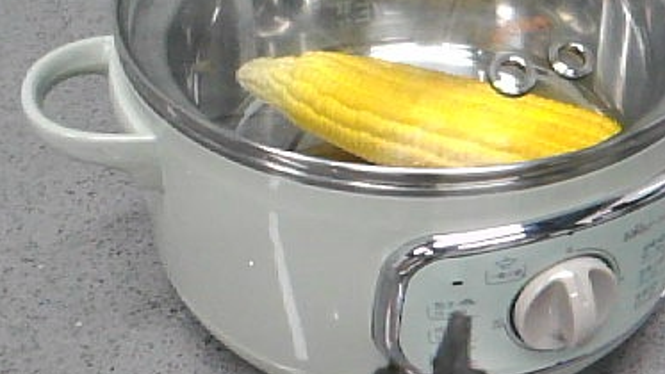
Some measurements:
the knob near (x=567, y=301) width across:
4 cm
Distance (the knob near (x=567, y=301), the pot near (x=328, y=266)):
8 cm
